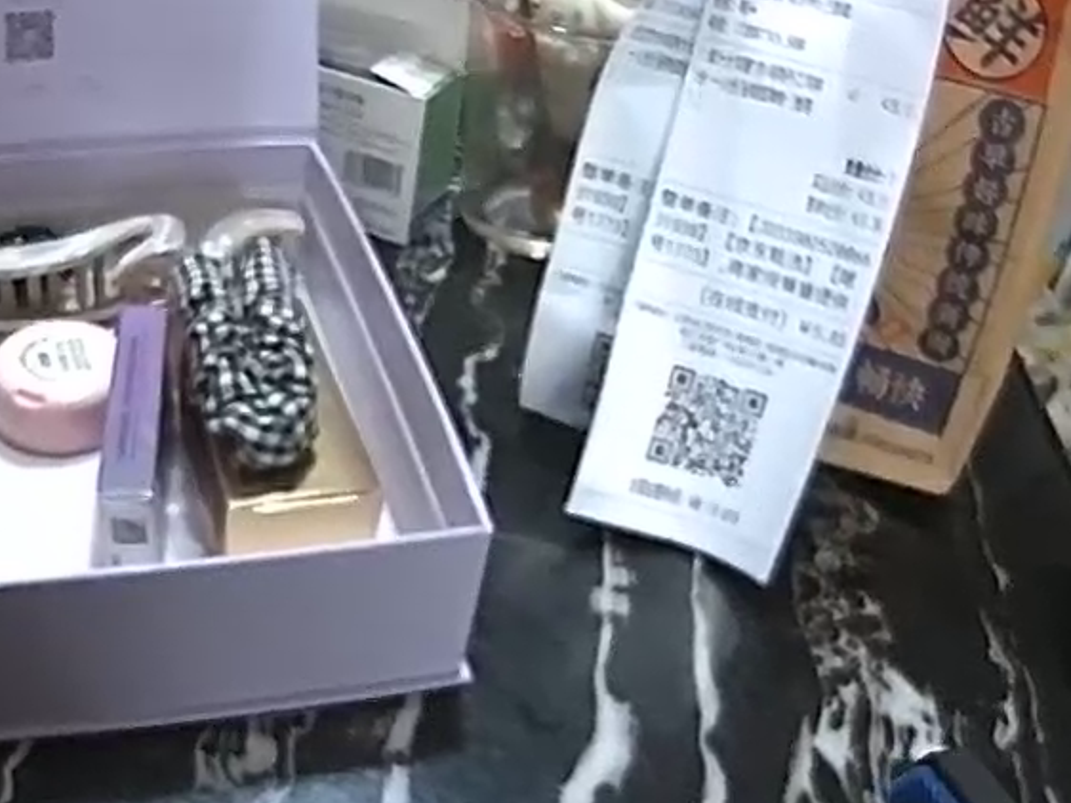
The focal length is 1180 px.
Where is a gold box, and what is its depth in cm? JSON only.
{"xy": [305, 512], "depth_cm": 32.1}
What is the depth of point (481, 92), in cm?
50.5
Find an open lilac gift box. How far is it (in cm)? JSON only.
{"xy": [48, 655], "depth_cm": 27.8}
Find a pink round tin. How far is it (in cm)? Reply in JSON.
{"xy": [52, 388], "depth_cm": 36.9}
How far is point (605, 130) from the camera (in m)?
0.372
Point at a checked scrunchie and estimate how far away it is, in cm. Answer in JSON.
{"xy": [258, 350], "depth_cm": 32.8}
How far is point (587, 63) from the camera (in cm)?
52.4
